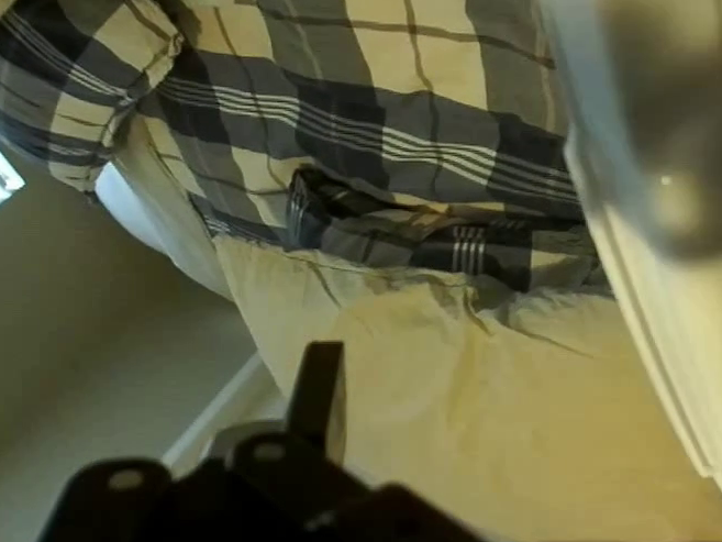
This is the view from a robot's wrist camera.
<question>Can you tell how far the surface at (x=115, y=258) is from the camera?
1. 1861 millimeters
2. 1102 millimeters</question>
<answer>1</answer>
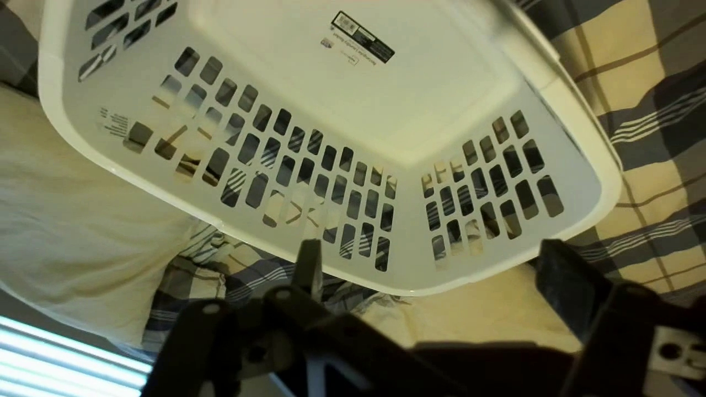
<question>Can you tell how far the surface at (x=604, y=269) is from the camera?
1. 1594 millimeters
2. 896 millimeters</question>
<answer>2</answer>
